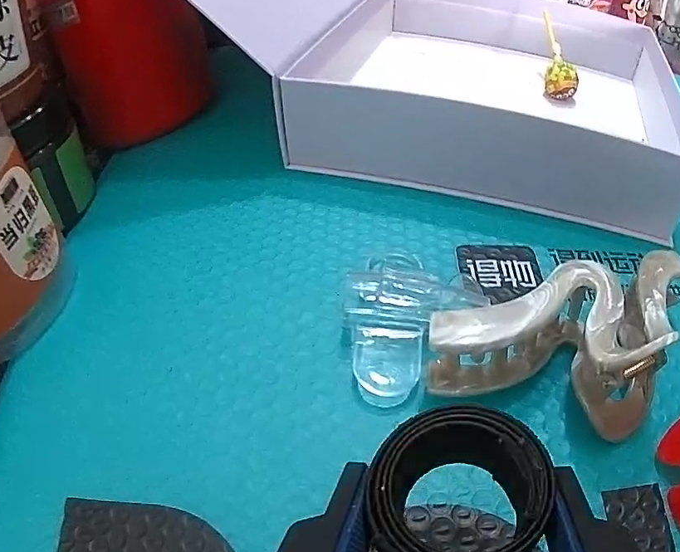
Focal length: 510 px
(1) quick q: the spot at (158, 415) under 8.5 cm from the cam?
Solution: no
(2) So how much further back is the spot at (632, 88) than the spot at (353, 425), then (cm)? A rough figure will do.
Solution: approx. 18 cm
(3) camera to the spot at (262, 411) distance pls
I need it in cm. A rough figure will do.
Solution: approx. 18 cm
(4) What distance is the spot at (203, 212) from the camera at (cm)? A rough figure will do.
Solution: approx. 27 cm
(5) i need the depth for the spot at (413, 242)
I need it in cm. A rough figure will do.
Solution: approx. 24 cm
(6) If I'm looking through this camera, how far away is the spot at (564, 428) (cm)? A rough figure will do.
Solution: approx. 17 cm
